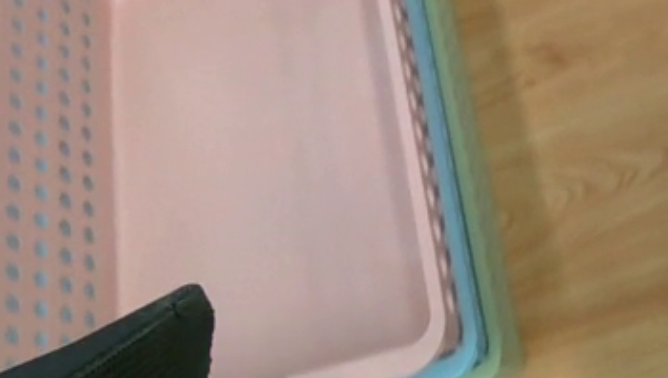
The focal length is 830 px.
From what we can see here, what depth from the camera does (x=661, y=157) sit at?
0.418 meters

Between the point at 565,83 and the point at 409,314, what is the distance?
0.172 metres

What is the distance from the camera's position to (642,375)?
38.9 cm

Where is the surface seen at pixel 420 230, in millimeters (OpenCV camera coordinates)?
(32, 15, 298)

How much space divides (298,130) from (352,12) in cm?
7.1

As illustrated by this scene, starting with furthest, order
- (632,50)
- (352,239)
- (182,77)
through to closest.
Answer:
(182,77)
(632,50)
(352,239)

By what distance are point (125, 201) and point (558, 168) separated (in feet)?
0.785

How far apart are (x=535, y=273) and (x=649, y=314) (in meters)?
0.064

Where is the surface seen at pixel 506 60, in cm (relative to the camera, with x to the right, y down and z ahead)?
(10.2, -7.6, 47.7)

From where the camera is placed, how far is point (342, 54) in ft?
1.452

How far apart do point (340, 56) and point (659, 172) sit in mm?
179

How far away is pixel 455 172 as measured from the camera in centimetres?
36.2

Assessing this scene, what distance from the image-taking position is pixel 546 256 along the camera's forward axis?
0.430 m

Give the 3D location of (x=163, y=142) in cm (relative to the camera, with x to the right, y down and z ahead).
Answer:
(-9.2, -2.6, 47.7)

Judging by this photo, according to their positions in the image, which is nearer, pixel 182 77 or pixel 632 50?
pixel 632 50

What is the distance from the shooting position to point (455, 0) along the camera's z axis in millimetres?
505

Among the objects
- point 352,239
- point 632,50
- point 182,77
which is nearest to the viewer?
point 352,239

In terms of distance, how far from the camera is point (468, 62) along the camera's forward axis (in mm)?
489

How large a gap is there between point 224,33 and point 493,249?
0.654 ft

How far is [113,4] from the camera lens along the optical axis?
20.57 inches

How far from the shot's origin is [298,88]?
448mm

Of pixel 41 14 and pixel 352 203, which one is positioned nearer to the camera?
pixel 352 203
